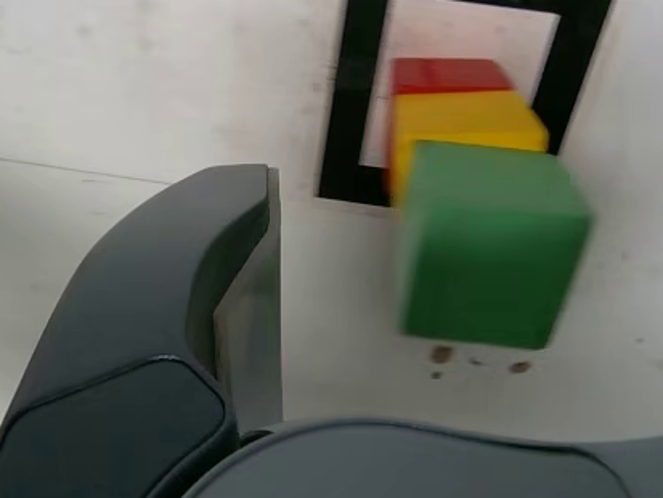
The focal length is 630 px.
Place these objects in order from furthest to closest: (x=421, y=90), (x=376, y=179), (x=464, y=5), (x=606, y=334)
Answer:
(x=606, y=334), (x=376, y=179), (x=464, y=5), (x=421, y=90)

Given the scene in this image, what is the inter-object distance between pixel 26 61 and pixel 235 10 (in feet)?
0.30

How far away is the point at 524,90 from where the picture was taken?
258 millimetres

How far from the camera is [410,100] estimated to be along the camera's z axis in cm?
21.2

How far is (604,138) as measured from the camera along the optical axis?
268 millimetres

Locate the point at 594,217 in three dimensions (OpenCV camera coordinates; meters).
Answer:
(0.113, -0.014, 0.285)

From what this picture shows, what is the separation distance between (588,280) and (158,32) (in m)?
0.22

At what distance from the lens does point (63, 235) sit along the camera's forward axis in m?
0.29

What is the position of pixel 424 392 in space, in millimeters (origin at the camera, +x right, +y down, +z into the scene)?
(48, 76, 338)

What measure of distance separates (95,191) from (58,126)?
0.03 metres

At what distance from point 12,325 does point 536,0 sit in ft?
0.96

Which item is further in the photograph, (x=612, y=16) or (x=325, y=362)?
(x=325, y=362)

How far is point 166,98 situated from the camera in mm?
260

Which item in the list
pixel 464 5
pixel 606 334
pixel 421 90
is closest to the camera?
pixel 421 90

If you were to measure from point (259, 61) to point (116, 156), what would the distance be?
3.09 inches

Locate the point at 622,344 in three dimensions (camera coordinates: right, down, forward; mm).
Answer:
(139, 46, 319)

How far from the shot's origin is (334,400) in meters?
0.34

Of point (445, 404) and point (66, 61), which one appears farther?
point (445, 404)

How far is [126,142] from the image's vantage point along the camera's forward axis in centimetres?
27.0

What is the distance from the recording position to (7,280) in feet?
1.01

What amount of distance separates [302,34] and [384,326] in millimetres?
147

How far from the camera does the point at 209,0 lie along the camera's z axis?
0.790 ft

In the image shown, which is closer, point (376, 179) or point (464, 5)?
point (464, 5)
